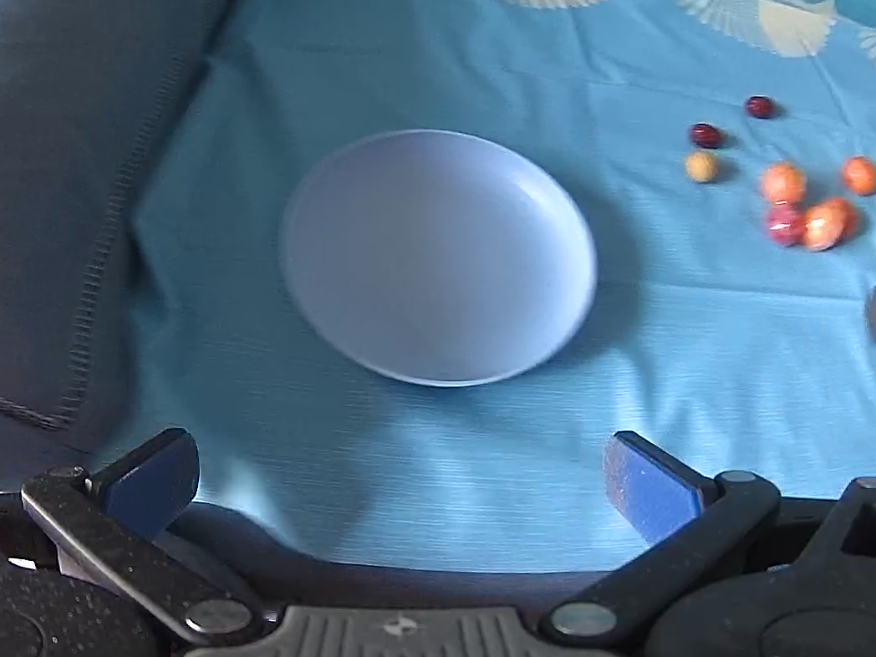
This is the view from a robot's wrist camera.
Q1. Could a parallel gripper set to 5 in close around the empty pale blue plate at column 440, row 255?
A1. No.

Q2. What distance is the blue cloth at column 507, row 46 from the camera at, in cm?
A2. About 54.2 cm from the camera.

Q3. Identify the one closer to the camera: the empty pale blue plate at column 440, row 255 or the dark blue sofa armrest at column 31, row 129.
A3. The dark blue sofa armrest is the nearer one.

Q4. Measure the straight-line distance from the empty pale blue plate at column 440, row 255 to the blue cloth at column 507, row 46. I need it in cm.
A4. Around 25.5 cm.

